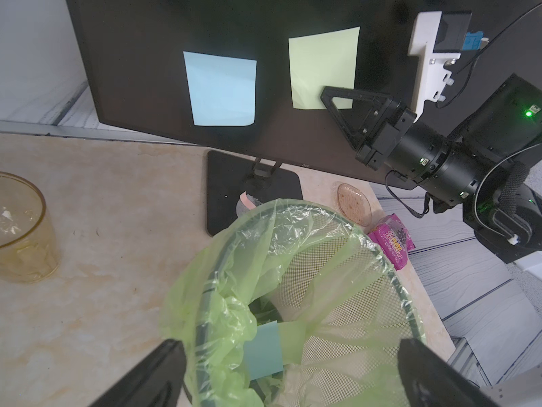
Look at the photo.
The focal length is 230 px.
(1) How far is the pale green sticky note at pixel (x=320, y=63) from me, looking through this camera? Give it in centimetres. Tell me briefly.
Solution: Around 25 cm.
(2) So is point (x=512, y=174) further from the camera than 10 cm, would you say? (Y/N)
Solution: Y
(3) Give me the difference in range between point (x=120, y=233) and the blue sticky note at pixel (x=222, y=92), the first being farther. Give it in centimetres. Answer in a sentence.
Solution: The gap is 11 cm.
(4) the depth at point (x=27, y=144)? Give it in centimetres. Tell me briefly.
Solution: Depth: 38 cm.
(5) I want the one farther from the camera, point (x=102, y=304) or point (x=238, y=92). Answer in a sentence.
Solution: Point (x=102, y=304) lies farther out.
